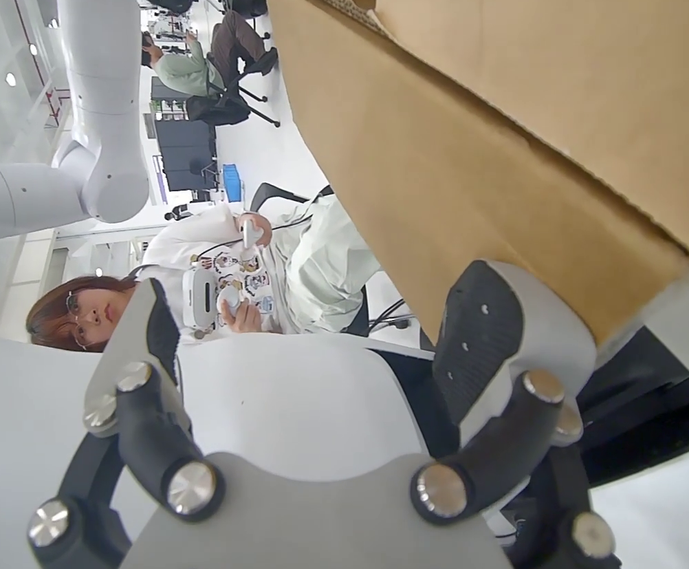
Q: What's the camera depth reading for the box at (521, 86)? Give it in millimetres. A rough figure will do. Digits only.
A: 71
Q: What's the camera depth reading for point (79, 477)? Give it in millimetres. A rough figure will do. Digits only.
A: 68
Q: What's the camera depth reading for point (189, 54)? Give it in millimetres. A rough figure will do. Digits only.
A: 2302
